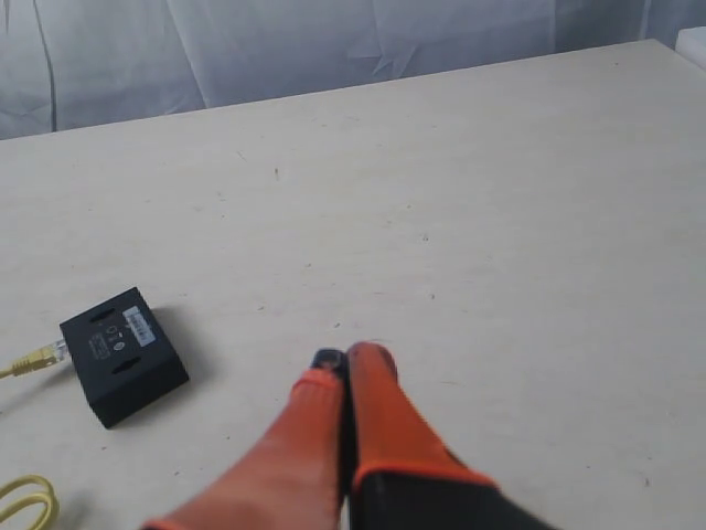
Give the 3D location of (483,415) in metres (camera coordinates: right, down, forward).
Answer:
(0.069, 0.091, 0.285)

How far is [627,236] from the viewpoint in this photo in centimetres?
37.4

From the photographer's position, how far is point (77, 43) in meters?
0.683

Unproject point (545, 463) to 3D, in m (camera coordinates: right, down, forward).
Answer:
(0.093, 0.106, 0.262)

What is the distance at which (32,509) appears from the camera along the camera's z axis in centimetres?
27.8

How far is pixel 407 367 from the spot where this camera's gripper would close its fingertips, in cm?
20.3

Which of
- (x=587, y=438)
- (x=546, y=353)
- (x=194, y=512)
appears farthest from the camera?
(x=546, y=353)

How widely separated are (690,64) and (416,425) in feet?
2.034

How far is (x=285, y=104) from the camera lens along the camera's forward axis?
64.0cm

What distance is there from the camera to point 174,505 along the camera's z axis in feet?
0.889

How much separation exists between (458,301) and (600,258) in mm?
100

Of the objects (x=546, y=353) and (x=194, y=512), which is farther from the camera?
(x=546, y=353)

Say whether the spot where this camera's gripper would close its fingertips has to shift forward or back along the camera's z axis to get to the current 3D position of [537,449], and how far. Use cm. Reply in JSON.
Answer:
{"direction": "forward", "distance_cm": 14.7}

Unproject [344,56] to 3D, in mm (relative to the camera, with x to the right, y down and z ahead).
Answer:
(-8, -234, 693)

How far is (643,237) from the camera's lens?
37.1 centimetres

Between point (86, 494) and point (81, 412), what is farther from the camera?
point (81, 412)

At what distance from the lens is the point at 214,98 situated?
72.6cm

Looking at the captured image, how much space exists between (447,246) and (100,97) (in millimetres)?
555

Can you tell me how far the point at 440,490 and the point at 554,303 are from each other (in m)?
0.294

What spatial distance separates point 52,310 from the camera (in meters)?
0.400

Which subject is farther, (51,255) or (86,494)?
(51,255)

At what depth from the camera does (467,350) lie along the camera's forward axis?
1.046ft

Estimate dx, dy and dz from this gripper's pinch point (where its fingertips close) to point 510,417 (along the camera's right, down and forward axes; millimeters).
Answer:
(83, 59, 162)

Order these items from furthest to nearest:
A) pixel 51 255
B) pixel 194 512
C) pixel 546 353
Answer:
pixel 51 255 > pixel 546 353 > pixel 194 512

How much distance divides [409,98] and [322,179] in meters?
0.172

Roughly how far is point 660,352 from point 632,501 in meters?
0.090

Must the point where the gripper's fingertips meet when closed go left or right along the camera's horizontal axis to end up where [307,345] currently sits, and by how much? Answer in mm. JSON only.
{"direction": "left", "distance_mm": 27}
